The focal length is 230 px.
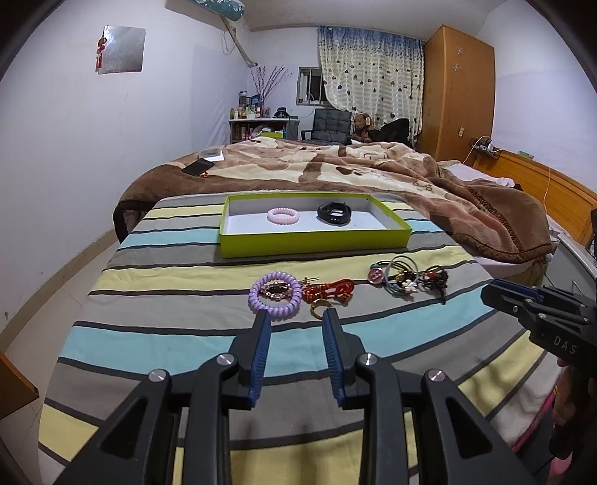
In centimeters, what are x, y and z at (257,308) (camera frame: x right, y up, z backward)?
(-3.6, -4.9, -21.1)

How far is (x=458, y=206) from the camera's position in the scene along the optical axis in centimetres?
73.8

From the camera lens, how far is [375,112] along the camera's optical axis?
217.5 centimetres

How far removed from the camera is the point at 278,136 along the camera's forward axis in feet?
7.35

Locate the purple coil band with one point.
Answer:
(275,297)

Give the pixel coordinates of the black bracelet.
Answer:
(334, 213)

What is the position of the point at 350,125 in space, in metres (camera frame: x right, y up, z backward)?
(0.622, 1.471, -2.240)

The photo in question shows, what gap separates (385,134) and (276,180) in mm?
1984

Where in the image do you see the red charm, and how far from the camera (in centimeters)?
(328,291), 23.9 centimeters

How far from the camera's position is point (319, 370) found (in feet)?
0.54

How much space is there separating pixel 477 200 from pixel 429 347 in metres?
0.97

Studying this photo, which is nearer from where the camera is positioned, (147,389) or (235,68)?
(147,389)

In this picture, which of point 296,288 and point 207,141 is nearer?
point 296,288

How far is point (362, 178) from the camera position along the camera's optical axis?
0.86 m

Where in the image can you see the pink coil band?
[283, 215]

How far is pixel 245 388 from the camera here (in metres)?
0.07

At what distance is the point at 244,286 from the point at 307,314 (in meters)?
0.07

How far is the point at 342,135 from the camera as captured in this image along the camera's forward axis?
229.3 centimetres

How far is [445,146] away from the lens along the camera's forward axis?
1529 millimetres

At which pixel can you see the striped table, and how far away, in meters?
[157,336], 0.173 meters

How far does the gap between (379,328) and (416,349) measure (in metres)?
0.04

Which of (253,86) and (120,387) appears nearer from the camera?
(120,387)
